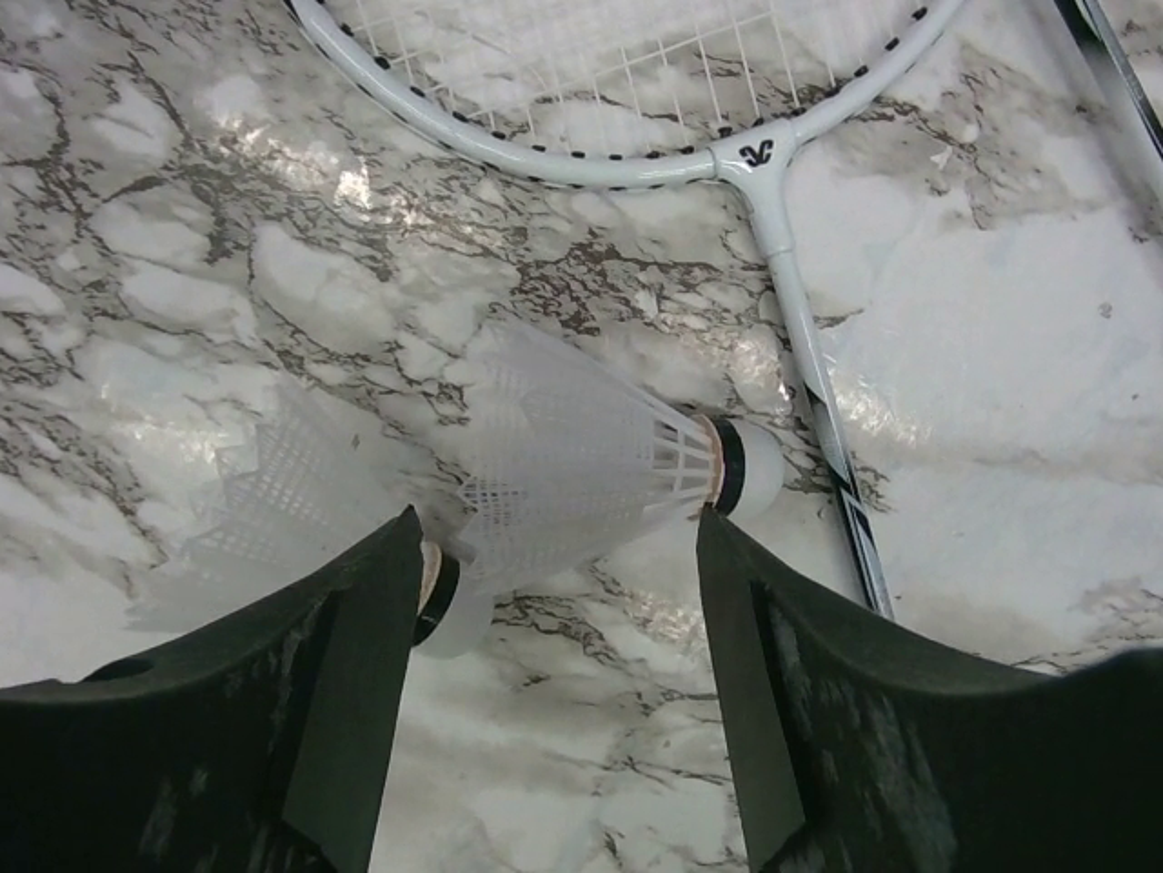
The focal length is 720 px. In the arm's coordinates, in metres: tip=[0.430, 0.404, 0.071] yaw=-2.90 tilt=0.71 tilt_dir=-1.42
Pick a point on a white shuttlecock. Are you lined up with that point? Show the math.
White shuttlecock: at (584, 462)
Going straight down, the gripper lands at: (551, 487)
Gap right in the image ≈ 0.008 m
Gap up in the image ≈ 0.007 m
Image right, in the arm's axes = (cos(yaw), sin(yaw)) = (cos(-2.90), sin(-2.90)) = (-0.971, -0.239)
Image up, in the arm's axes = (-sin(yaw), cos(yaw)) = (0.239, -0.971)
Move = gap right * image right + gap up * image up = 0.008 * (-0.971, -0.239) + 0.007 * (0.239, -0.971) = (-0.006, -0.009) m
New position = tip + move = (0.430, 0.404) + (-0.006, -0.009) = (0.424, 0.395) m
Distance to move = sqrt((-0.006)^2 + (-0.009)^2) = 0.011 m
Lined up (within 0.02 m)? 0.011 < 0.02, so yes
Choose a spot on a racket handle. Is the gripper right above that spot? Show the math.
Racket handle: at (785, 271)
Going straight down, the gripper lands at: (551, 487)
Gap right in the image ≈ 0.061 m
Gap up in the image ≈ 0.056 m
Image right, in the arm's axes = (cos(yaw), sin(yaw)) = (cos(-2.90), sin(-2.90)) = (-0.971, -0.239)
Image up, in the arm's axes = (-sin(yaw), cos(yaw)) = (0.239, -0.971)
Move = gap right * image right + gap up * image up = 0.061 * (-0.971, -0.239) + 0.056 * (0.239, -0.971) = (-0.046, -0.069) m
New position = tip + move = (0.430, 0.404) + (-0.046, -0.069) = (0.384, 0.335) m
Distance to move = sqrt((-0.046)^2 + (-0.069)^2) = 0.083 m
Lined up (within 0.02 m)? 0.083 >= 0.02, so no
